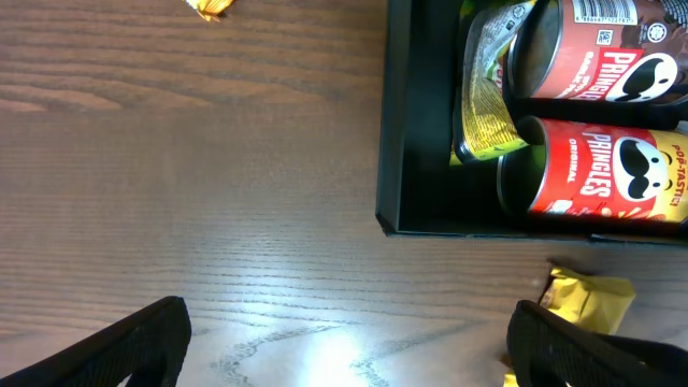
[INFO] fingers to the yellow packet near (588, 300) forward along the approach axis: 12.6 cm
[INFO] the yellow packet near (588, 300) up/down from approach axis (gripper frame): down: 11.2 cm
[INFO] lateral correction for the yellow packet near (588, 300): right: 18.0 cm
